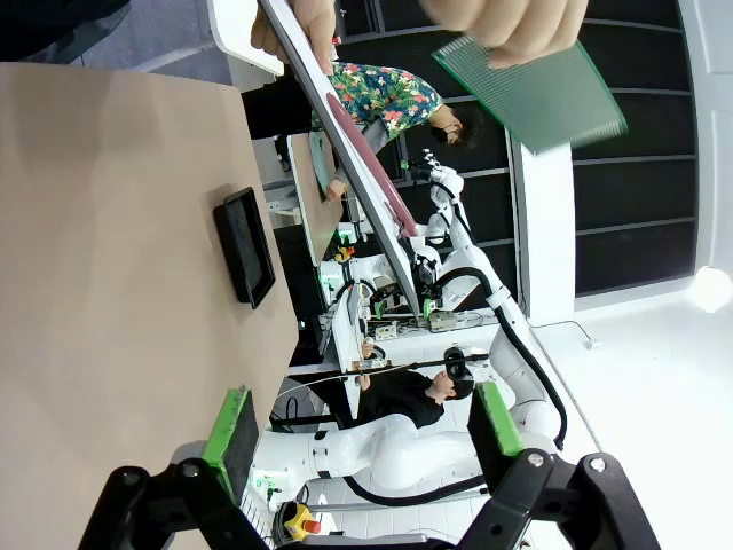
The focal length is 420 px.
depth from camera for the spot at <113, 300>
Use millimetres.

Its depth is about 363 millimetres.

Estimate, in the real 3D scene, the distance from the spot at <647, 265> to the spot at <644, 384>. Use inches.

Somewhere around 84.9 inches.

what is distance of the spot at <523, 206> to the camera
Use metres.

Looks like 4.467 metres.

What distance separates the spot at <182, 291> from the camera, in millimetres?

It's roughly 502 millimetres from the lens.

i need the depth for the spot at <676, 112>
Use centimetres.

The depth is 388.0 centimetres.

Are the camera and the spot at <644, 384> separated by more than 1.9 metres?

yes

